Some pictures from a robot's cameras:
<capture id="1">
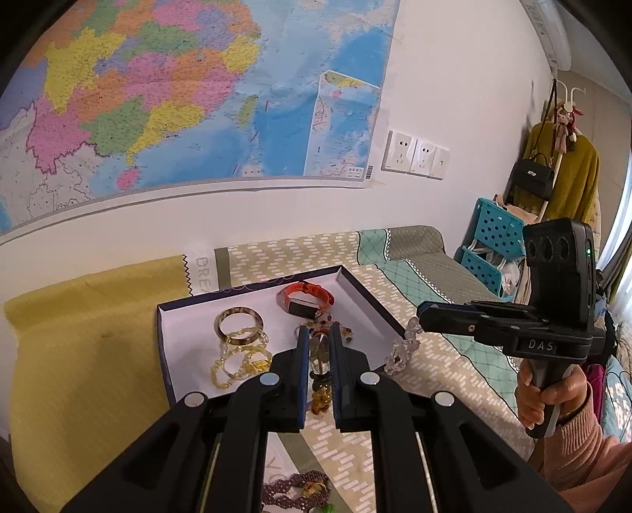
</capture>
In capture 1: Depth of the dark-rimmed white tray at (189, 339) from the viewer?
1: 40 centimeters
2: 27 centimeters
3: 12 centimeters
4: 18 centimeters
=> 2
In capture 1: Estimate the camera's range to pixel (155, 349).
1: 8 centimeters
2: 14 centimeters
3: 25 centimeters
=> 3
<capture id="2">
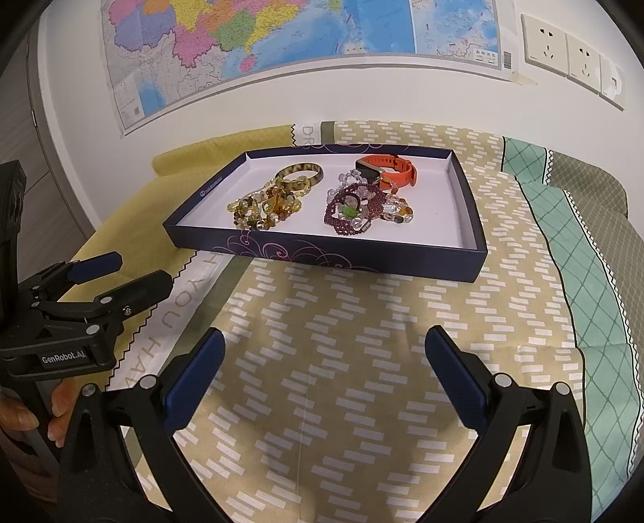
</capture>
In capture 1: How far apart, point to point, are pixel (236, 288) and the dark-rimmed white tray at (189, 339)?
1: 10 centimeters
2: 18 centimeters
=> 1
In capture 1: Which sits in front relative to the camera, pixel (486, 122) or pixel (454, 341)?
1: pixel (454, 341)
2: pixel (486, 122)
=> 1
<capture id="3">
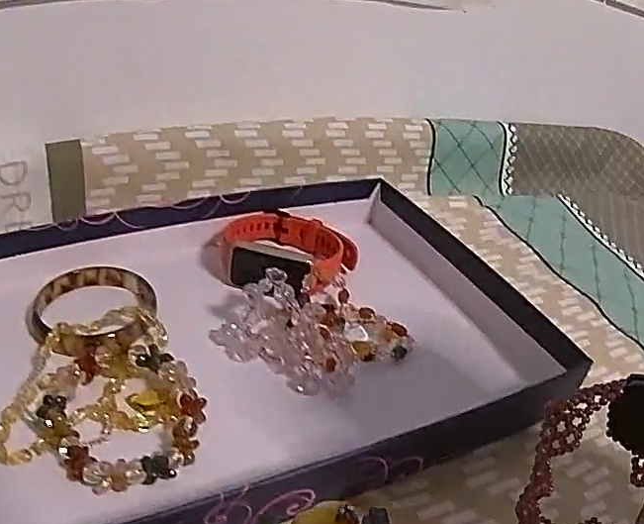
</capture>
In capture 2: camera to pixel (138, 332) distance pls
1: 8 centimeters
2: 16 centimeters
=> 2
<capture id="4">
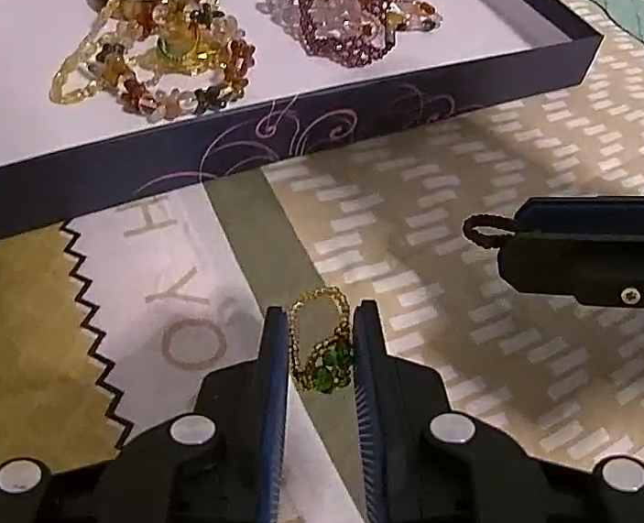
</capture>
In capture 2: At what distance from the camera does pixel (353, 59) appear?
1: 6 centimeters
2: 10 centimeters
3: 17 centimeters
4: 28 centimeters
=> 4
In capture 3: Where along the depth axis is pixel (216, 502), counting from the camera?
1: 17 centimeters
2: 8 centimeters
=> 1
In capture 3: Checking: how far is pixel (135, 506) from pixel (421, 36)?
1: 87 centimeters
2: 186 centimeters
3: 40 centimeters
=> 3
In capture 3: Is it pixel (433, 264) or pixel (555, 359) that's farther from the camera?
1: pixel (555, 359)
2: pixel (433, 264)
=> 2
